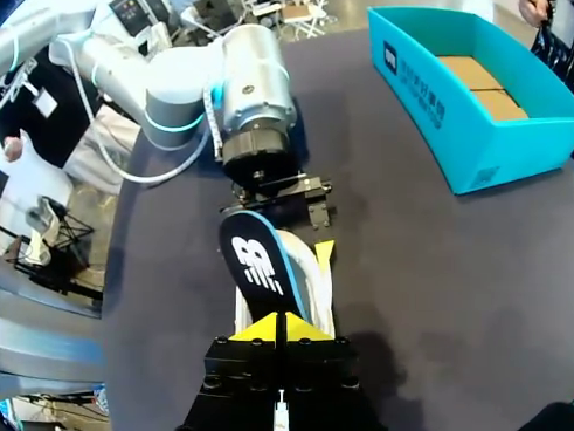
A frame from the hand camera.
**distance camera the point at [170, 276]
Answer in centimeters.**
Looks like 35.2 cm.

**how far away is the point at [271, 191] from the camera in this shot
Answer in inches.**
10.8 in from the camera.

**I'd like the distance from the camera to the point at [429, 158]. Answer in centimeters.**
Roughly 32.3 cm from the viewpoint.

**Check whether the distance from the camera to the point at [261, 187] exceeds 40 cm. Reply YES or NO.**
NO

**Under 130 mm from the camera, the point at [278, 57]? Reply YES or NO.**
NO

